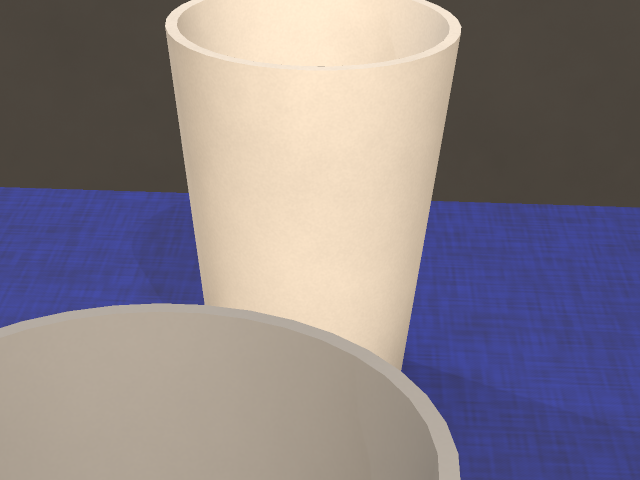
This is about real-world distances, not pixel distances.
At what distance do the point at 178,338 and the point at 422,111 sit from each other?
0.405 feet

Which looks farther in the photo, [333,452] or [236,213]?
[236,213]

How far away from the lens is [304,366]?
0.228 metres

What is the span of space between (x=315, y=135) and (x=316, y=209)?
2.1cm

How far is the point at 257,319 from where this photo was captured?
0.230m

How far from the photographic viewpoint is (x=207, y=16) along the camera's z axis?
0.370 meters

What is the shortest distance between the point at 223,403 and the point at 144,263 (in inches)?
9.19

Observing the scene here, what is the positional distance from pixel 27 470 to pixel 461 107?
1.872ft

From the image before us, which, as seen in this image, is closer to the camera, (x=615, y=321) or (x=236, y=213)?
(x=236, y=213)

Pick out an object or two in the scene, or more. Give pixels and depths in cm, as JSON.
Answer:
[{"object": "cup", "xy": [313, 154], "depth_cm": 32.8}]

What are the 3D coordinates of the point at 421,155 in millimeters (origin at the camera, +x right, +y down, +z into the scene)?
(26, -22, 344)

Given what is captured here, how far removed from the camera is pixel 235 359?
0.233 meters

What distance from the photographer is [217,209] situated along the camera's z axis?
13.69 inches

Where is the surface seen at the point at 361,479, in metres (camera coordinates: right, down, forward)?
(0.007, 0.040, 0.223)

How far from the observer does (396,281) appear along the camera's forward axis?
1.180 ft

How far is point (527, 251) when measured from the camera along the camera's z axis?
47.9 cm

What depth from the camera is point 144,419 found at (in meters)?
0.238

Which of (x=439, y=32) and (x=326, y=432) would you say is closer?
(x=326, y=432)
